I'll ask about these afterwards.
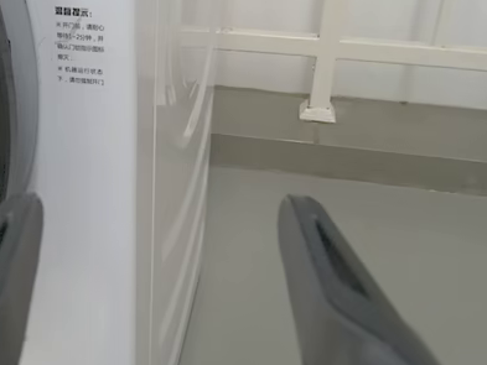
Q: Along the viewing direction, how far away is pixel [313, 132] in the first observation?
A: 1.338 m
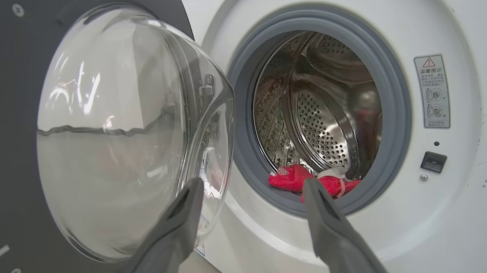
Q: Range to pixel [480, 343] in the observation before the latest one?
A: 0.905 m
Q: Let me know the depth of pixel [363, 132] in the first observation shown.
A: 1.354 m
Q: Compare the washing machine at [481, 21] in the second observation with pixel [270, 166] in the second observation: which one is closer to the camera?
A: The washing machine at [481, 21] in the second observation
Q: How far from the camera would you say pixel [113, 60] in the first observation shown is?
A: 0.357 m
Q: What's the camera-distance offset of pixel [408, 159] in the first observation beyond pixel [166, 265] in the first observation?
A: 0.733 m
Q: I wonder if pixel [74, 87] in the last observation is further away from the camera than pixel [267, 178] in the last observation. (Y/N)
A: N
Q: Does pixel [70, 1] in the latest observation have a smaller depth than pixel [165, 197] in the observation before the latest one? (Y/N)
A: Y
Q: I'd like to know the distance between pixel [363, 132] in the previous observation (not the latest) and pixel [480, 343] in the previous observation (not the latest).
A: 0.560 m
